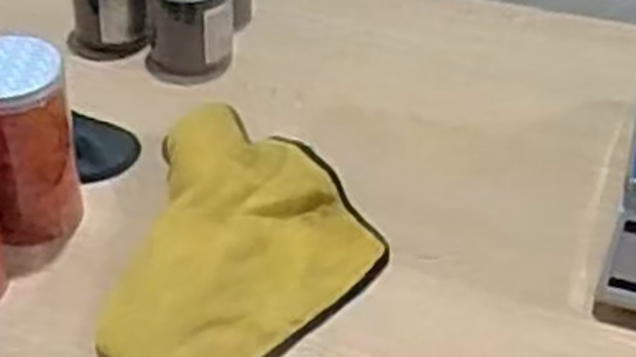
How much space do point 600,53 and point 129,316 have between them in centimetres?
54.1

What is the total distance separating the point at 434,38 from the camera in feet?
3.45

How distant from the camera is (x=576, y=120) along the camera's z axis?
3.146ft

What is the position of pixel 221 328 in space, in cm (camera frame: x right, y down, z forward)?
(-7.0, 10.9, 73.6)

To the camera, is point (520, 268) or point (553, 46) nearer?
point (520, 268)

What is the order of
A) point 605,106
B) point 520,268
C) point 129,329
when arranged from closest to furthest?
point 129,329 → point 520,268 → point 605,106

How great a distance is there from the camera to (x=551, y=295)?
81.4 centimetres

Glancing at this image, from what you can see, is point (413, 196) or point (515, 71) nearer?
point (413, 196)

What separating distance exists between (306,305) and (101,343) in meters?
0.16

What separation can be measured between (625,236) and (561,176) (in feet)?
0.53

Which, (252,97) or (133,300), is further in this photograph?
(252,97)

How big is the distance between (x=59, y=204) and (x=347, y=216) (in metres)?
0.23

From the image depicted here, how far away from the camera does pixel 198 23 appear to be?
982 mm

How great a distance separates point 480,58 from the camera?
1.03m

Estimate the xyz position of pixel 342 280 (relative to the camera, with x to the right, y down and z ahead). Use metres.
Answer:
(0.019, 0.079, 0.790)

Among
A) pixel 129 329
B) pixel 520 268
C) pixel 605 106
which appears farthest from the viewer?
pixel 605 106

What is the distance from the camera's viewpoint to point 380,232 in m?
0.84

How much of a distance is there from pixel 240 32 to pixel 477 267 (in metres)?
0.39

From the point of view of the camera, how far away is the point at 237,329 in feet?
2.41

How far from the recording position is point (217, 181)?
0.81 meters

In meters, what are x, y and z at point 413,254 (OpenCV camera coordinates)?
(0.078, 0.062, 0.847)

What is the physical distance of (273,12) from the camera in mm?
1094

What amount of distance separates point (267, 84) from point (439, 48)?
0.18 meters
